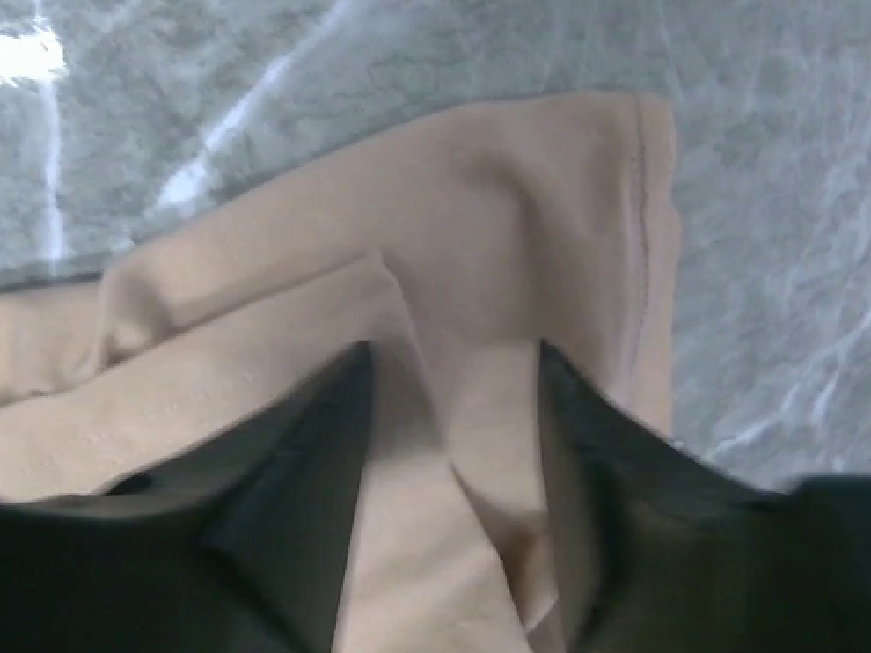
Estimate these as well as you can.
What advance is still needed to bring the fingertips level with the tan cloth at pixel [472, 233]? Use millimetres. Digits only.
34

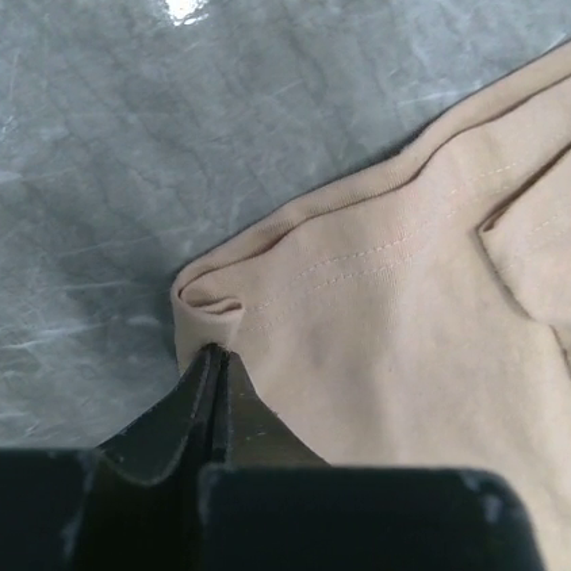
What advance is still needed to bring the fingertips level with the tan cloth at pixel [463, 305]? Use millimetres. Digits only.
27

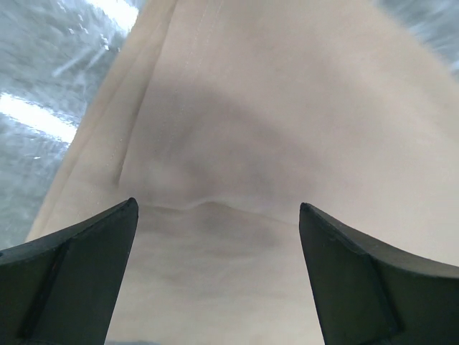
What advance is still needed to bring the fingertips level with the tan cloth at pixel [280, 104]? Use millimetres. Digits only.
73

